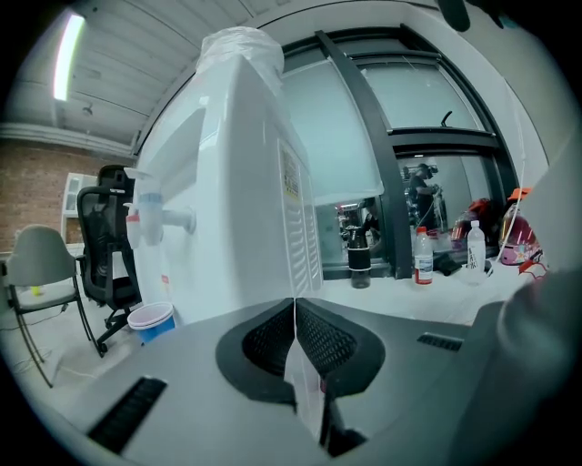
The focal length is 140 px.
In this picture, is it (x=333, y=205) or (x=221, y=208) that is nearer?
(x=221, y=208)

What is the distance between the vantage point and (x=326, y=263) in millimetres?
791

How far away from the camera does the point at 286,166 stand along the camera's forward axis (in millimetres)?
169

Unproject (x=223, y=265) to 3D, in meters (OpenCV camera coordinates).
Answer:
(-0.049, 0.024, 0.091)

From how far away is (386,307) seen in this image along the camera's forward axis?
35.4 cm

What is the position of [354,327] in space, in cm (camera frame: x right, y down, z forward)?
(3.3, 5.1, 6.1)

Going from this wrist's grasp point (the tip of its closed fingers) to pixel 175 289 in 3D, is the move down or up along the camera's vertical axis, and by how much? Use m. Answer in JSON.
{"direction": "down", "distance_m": 0.029}

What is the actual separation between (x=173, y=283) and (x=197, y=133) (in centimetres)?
19.6

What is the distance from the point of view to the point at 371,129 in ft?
1.764

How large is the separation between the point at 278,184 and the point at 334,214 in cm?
68.8

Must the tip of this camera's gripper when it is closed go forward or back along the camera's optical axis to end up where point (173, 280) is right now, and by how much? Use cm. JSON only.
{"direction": "forward", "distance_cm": 4.4}

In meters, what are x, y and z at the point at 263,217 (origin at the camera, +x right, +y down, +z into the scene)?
(-0.027, -0.014, 0.123)

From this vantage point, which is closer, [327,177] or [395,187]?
[395,187]

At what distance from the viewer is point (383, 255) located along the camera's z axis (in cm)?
63.3

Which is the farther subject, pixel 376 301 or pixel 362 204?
pixel 362 204

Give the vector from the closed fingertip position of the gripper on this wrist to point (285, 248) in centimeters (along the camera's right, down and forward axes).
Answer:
(-1.6, -3.6, 3.7)

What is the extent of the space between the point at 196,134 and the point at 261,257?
138 millimetres

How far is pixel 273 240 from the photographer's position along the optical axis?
132 mm

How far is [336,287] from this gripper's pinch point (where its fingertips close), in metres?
0.530

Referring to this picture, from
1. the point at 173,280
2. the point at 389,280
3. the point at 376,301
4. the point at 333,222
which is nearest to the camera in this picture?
the point at 173,280

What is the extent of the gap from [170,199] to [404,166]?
99.0cm

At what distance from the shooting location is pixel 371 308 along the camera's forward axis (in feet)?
1.218

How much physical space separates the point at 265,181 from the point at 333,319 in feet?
0.418

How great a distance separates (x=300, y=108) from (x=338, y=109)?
263 mm

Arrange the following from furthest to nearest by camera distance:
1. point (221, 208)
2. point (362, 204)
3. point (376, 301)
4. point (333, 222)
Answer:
point (333, 222), point (362, 204), point (376, 301), point (221, 208)

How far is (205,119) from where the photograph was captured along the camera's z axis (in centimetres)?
8.0

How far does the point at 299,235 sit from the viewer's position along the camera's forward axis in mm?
186
